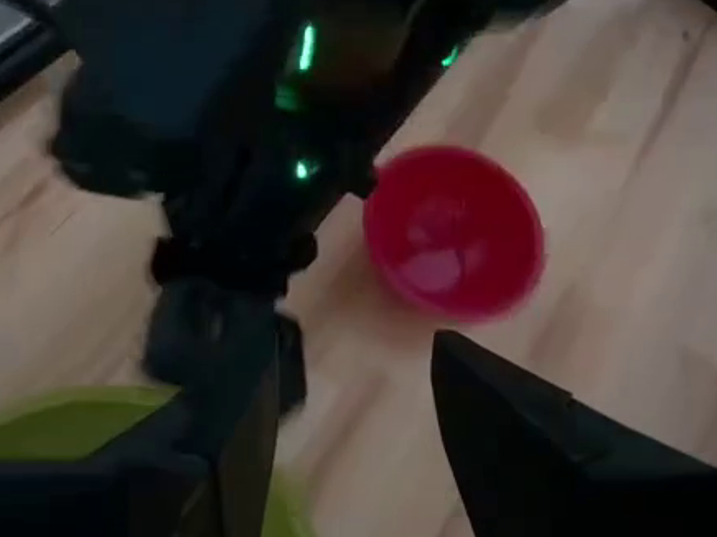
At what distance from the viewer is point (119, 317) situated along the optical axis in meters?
0.317

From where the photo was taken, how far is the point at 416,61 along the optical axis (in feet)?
0.560

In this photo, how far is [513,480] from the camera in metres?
0.077

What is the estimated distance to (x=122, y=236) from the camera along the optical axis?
33.5cm

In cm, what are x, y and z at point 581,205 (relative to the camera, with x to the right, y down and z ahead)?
(17.6, -5.0, 43.7)

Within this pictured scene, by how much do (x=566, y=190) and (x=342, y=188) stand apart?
28.5 cm

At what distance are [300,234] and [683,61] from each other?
1.599 feet

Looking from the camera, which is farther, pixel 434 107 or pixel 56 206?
pixel 434 107

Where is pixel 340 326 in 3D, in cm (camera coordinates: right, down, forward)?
(-1.3, 3.8, 35.1)

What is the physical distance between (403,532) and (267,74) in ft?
0.932

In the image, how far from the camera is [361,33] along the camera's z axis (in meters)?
0.141

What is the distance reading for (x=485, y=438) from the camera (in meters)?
0.085

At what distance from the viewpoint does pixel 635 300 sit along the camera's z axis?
1.370 feet

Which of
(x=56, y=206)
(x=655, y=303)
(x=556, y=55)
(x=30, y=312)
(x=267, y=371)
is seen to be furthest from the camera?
(x=556, y=55)

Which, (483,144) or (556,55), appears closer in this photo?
(483,144)

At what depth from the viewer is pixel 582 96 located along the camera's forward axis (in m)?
0.480

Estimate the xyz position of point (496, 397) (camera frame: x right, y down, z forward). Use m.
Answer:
(0.020, 0.019, 0.080)

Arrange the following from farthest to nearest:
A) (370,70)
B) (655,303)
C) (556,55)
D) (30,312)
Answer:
(556,55)
(655,303)
(30,312)
(370,70)

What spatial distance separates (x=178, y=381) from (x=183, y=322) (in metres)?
0.020

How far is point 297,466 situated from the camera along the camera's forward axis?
1.033 ft

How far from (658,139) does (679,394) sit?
22.3cm

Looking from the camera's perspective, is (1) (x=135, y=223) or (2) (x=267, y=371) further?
(1) (x=135, y=223)

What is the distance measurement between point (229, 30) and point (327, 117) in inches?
2.15
